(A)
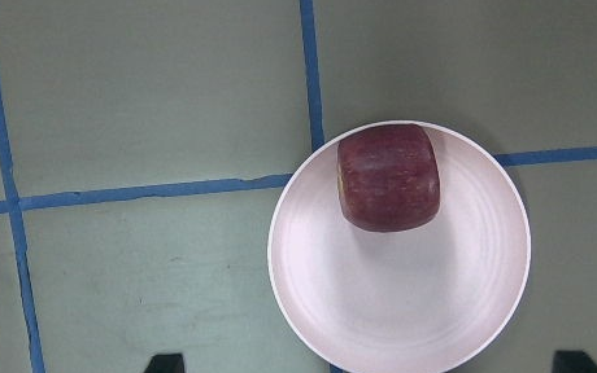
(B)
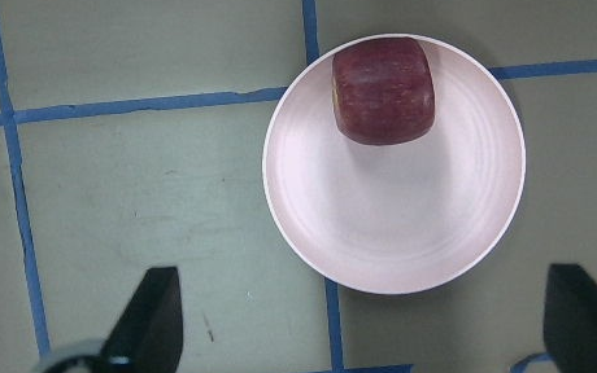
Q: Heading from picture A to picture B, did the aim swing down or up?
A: Down.
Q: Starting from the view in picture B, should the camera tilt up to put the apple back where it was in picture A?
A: Yes.
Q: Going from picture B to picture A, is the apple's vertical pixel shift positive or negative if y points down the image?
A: Positive.
